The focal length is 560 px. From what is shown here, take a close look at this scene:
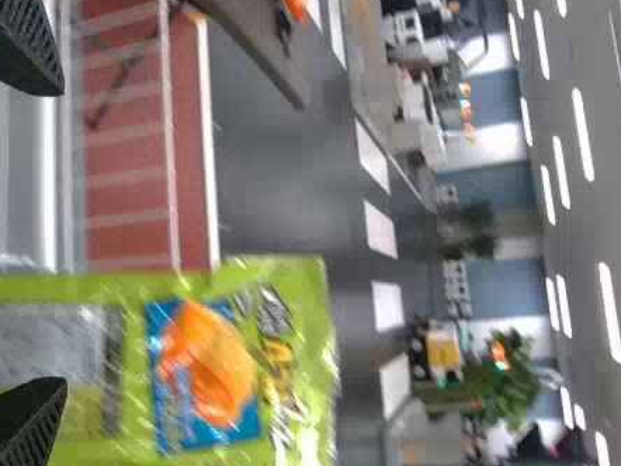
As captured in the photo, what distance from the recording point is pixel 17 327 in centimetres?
22.8

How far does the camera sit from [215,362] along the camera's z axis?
0.806 ft

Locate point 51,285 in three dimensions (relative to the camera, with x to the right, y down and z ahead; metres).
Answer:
(-0.114, 0.023, 0.237)

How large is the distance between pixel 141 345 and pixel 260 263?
0.077m

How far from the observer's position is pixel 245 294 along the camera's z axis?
27.1cm

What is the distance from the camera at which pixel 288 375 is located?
0.876 ft

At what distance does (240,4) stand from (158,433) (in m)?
1.147

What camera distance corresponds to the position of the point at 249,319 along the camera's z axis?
26.4cm

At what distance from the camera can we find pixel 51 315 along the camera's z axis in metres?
0.232

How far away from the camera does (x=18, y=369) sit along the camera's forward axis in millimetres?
224

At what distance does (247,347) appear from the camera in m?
0.257

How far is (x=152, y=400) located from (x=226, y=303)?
0.056 metres

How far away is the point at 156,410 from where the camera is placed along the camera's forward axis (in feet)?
0.756

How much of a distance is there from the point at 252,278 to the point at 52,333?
9.6 cm

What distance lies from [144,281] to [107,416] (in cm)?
6.0

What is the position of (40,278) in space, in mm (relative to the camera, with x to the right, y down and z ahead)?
(-119, 20, 237)

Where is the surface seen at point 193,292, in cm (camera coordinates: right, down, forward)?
(-5.5, 2.8, 25.7)

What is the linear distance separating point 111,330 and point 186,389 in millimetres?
41
